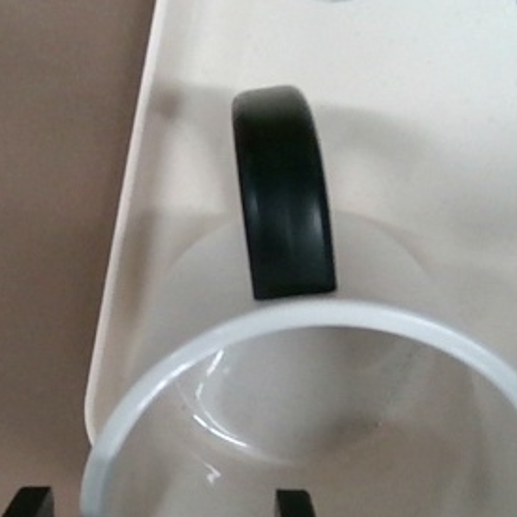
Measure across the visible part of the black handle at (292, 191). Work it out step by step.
True size: about 1.5 cm
Endpoints: (241, 198), (325, 187)
Size in pixels = sqrt((325 - 241)^2 + (198 - 187)^2) = 85 px
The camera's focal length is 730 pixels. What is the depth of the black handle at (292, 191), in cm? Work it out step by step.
Depth = focal length * true size / size in pixels = 730 * 1.5 / 85 = 12.9 cm
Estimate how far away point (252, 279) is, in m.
0.139
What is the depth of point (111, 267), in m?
0.206
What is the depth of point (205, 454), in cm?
21.9
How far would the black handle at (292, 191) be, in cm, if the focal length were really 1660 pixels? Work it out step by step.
Depth = focal length * true size / size in pixels = 1660 * 1.5 / 85 = 29.3 cm
